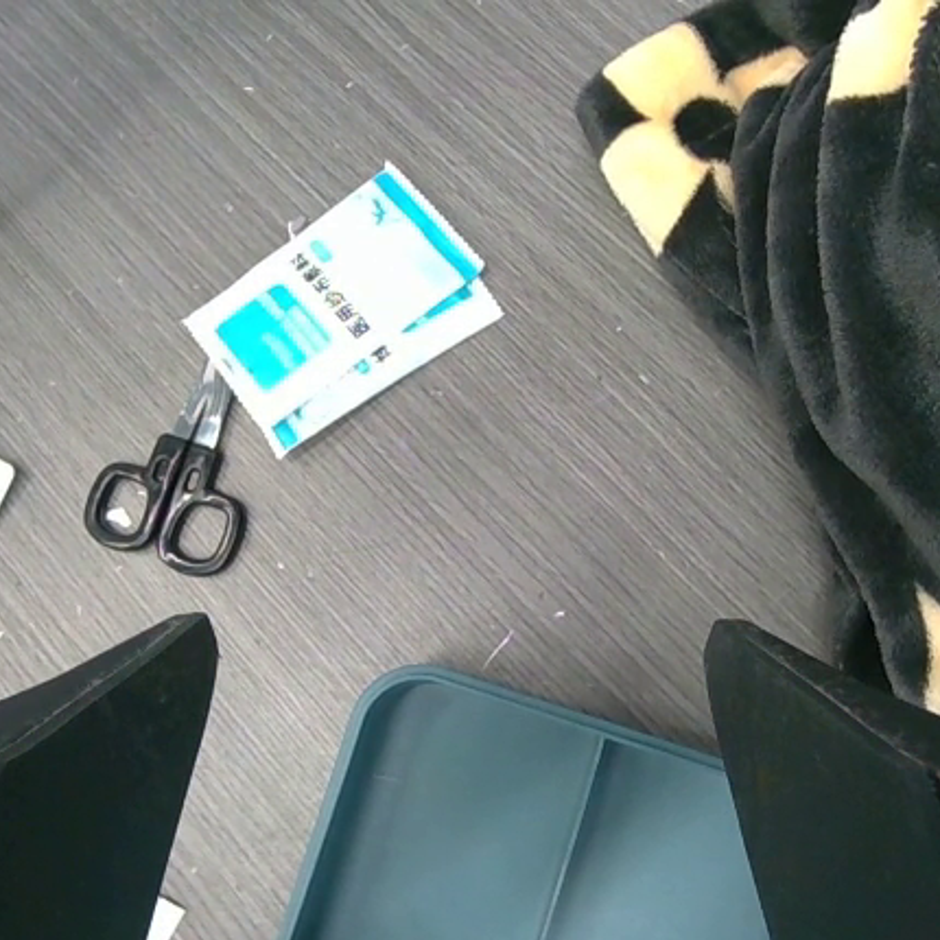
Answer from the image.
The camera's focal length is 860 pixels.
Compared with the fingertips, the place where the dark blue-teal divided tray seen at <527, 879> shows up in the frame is lower.
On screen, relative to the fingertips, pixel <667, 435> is higher.
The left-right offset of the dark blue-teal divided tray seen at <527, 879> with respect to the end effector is 0.022 m right.
